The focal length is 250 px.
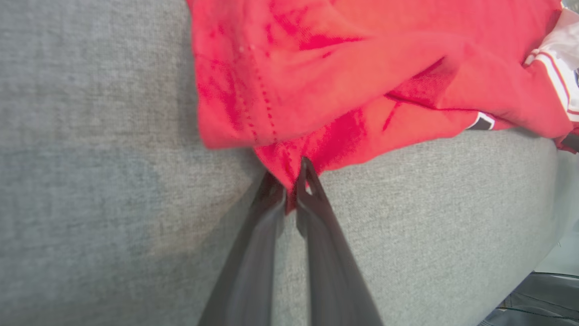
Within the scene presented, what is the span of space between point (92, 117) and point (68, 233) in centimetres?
3.2

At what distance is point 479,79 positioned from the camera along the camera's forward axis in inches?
5.36

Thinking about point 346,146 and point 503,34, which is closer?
point 346,146

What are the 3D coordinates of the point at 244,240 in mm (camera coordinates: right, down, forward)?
(-12, 21, 66)

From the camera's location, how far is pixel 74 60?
6.1cm

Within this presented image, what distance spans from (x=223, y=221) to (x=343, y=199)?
5.3 cm

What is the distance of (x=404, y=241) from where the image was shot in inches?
5.21

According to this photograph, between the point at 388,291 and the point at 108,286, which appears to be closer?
the point at 108,286

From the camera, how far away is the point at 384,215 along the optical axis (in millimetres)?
123

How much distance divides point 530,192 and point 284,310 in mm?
261

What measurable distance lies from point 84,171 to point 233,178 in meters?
0.04

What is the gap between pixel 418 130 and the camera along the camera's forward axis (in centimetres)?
12.2

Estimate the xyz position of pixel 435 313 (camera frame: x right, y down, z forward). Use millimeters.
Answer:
(94, 97, 160)

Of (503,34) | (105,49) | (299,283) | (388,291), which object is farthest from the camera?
(503,34)

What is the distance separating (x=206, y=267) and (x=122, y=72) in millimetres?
66

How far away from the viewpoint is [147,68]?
70 mm

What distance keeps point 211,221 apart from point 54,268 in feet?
0.14

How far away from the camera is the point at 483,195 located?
17.4 centimetres

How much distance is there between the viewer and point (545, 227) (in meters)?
0.26

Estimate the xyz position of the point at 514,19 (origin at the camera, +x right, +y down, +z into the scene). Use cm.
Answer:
(19.2, -12.2, 19.7)

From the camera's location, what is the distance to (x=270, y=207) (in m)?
0.08

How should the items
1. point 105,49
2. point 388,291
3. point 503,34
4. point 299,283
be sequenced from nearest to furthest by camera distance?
point 105,49 < point 299,283 < point 388,291 < point 503,34
